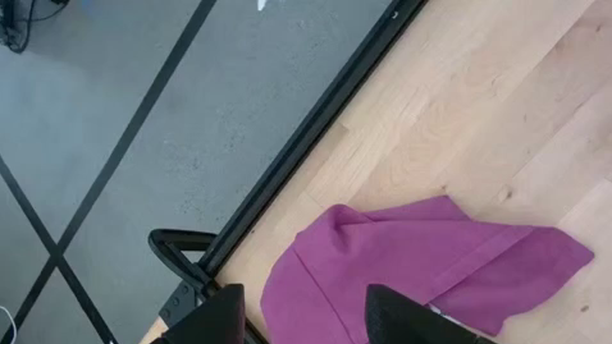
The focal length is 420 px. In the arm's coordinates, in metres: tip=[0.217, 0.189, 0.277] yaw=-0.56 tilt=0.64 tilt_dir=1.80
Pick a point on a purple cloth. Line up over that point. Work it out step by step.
Purple cloth: pixel (484, 269)
Going straight down, the gripper lands at: (433, 282)
Offset right in the image ≈ 0.038 m
Offset up in the image ≈ 0.011 m
Image right, in the arm's axes = (cos(yaw), sin(yaw)) = (cos(-0.56), sin(-0.56)) = (0.847, -0.531)
Image up, in the arm's axes = (-sin(yaw), cos(yaw)) = (0.531, 0.847)
Move = offset right × image right + offset up × image up = 0.038 × (0.847, -0.531) + 0.011 × (0.531, 0.847) = (0.038, -0.011) m
New position = tip + move = (0.217, 0.189) + (0.038, -0.011) = (0.255, 0.178) m
Length of the move = √(0.038² + (-0.011)²) = 0.040 m
Lined up already (within 0.02 m)? 0.040 ≥ 0.02, so no
